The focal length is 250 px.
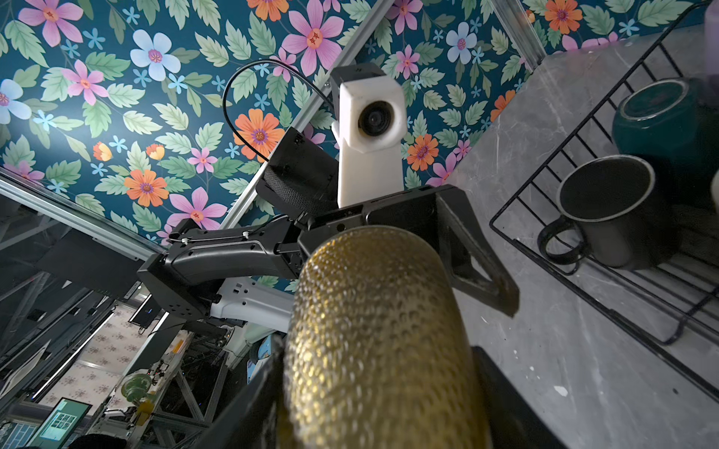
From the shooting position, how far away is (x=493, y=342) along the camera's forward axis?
1.251 ft

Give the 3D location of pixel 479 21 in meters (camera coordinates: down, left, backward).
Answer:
(-0.478, -0.269, -0.656)

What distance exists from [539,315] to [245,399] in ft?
1.31

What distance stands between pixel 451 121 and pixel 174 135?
71.3 centimetres

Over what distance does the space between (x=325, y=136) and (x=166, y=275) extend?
0.46 meters

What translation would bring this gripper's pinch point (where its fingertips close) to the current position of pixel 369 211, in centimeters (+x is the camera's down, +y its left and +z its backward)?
(-5.4, 0.3, -7.1)

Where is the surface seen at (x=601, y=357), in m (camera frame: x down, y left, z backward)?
(0.150, -0.254, -0.283)

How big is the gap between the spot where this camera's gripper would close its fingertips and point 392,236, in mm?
44

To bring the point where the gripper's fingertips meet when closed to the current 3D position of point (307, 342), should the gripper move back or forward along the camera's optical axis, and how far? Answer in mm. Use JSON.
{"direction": "back", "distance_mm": 23}

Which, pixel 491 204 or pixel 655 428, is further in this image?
pixel 491 204

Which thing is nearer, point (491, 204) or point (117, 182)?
point (491, 204)

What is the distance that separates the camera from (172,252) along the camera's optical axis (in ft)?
1.05

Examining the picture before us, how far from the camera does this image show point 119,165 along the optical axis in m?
0.58

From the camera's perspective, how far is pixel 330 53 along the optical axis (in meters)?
0.60

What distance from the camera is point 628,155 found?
25.4cm

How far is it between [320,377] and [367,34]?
0.68 metres

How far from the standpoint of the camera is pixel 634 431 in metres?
0.24

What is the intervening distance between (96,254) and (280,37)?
0.76 meters

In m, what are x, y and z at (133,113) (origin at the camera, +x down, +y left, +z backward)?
(-0.214, 0.541, -0.559)

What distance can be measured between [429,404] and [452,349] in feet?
0.05

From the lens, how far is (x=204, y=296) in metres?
0.38

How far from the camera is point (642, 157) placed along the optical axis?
0.26 meters

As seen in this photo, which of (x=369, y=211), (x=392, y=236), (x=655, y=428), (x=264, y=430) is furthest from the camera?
(x=655, y=428)

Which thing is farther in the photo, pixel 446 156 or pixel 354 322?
pixel 446 156

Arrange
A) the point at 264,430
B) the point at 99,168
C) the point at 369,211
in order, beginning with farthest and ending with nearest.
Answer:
the point at 99,168 > the point at 369,211 > the point at 264,430

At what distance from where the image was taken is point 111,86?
53.4 centimetres

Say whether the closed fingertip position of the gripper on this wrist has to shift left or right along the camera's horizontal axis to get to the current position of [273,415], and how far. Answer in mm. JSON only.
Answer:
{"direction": "left", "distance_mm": 26}
